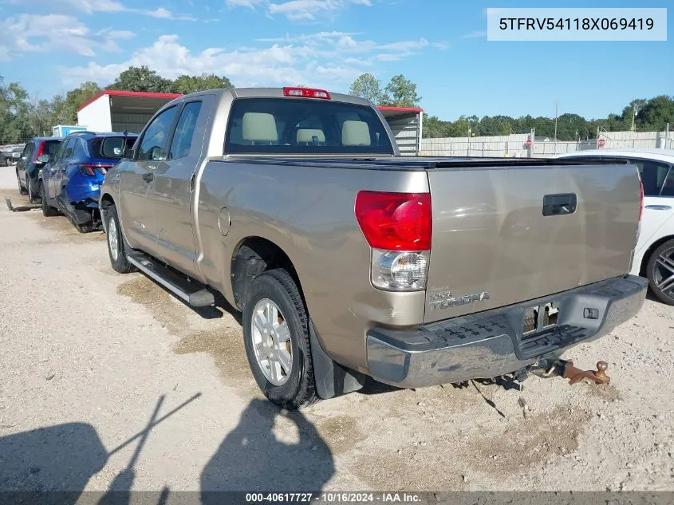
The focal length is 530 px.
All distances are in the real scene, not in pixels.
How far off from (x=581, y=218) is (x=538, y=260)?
399mm

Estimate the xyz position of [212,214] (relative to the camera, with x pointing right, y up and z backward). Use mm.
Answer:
(-887, 273, -3787)

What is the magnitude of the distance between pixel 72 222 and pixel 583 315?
9829 mm

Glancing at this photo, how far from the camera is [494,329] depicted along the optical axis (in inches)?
101

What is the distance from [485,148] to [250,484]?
40.8 m

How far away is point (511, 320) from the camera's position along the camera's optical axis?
268 centimetres

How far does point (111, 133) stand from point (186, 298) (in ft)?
22.3

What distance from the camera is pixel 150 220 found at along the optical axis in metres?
5.09

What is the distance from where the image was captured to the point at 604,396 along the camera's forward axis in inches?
145

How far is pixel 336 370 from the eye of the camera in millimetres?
3055

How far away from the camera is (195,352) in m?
4.42

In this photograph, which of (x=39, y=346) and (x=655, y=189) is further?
(x=655, y=189)

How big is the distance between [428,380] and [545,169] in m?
1.26

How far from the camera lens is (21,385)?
379 cm

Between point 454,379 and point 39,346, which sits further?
point 39,346

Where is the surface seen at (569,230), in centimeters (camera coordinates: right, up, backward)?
(127, 12, -290)

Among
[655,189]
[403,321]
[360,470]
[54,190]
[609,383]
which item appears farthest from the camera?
[54,190]

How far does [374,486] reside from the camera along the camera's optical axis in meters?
2.75

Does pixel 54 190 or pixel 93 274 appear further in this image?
pixel 54 190

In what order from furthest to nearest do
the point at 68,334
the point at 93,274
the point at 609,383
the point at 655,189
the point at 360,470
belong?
the point at 93,274 > the point at 655,189 > the point at 68,334 > the point at 609,383 > the point at 360,470

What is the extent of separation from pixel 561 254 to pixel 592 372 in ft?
2.75

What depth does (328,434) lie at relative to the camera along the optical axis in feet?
10.6

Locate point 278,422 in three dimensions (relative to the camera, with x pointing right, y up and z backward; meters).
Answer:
(-0.37, -1.07, -3.34)
